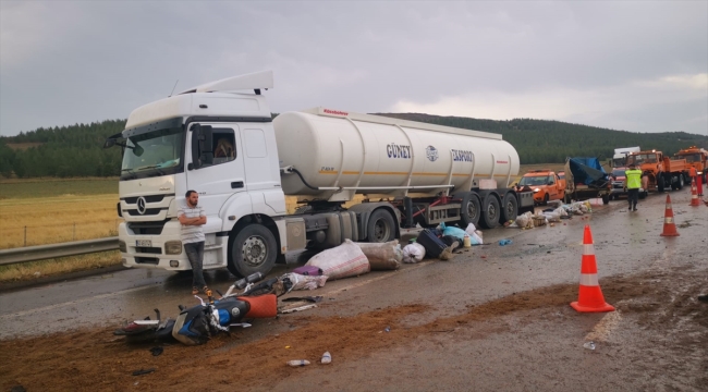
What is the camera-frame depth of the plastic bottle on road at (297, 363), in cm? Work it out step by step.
Edge pixels: (287, 363), (310, 362)
Physical span across the view ≈ 19.7 cm
Span in the image = sqrt((310 - 287)^2 + (363 - 362)^2) = 23 px
Focal length ≈ 530 px
Distance = focal length * physical span / span in the image = 530 * 19.7 / 23 = 454.0 cm
